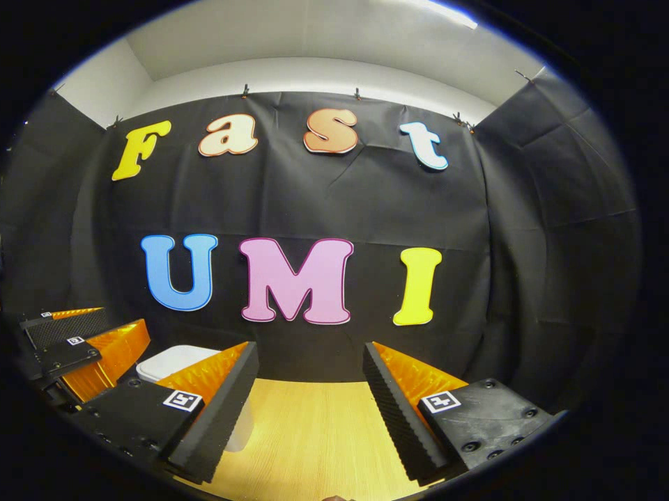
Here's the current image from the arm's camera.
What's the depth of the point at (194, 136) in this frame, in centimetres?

60.6 centimetres from the camera.

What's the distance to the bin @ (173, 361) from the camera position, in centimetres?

The depth is 31.4 centimetres.

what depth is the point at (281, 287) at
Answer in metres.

0.616 metres from the camera.

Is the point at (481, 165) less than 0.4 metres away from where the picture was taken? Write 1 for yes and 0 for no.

0

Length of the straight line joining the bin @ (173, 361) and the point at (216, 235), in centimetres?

I'd say 43.3 centimetres.

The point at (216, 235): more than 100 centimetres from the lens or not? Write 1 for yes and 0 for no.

0

